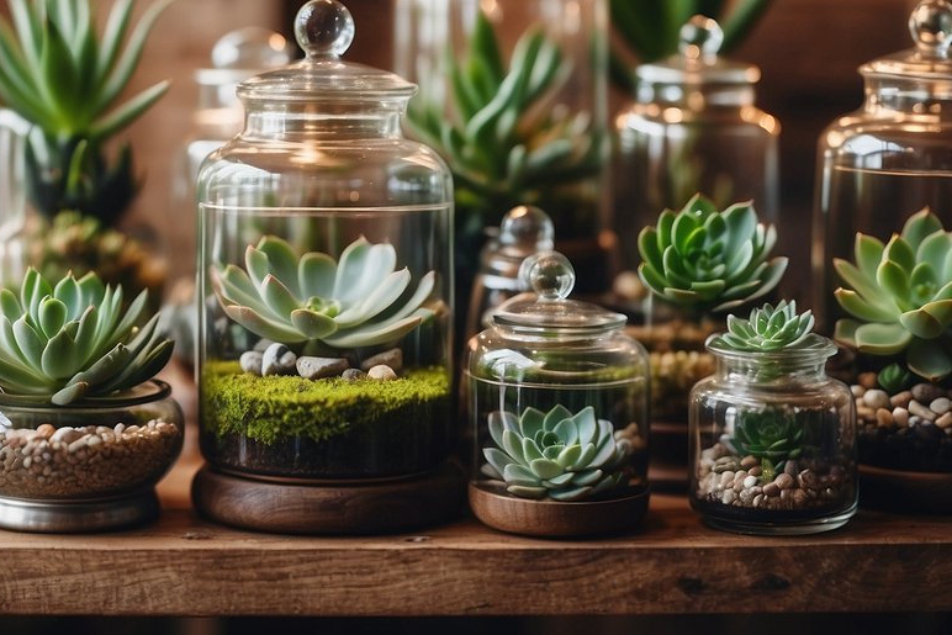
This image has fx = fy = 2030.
What is the Euclidean distance between the apothecary jar at x=943, y=273 and the green succulent plant at x=63, y=80? (in centimetres)
Answer:
52.4
Let me know the depth of the wooden jar base at x=329, y=502. (in centimetres)
Answer:
107.2
How far do you reckon the potted plant at x=64, y=409 is from the glass jar lid at x=326, y=65? (in centimetres)
Answer:
23.4
Looking at this photo, what's the depth of the apothecary jar at x=943, y=273? (in centimetres)
Answer:
111.1
I'd like to know the distance between the glass terrarium jar at x=323, y=286 and point x=373, y=533. (in centimetres)
Answer:
13.5
Where along the depth axis is the green succulent plant at x=63, y=80, counting from the camera? (in centimetres)
Answer:
122.4
How far does point x=365, y=312 sit from the wooden jar base at x=329, y=502? (in centimetres)
Answer:
10.2
Find the distance between the glass terrarium jar at x=323, y=286 and the camera. (in centimetres)
Answer:
110.2
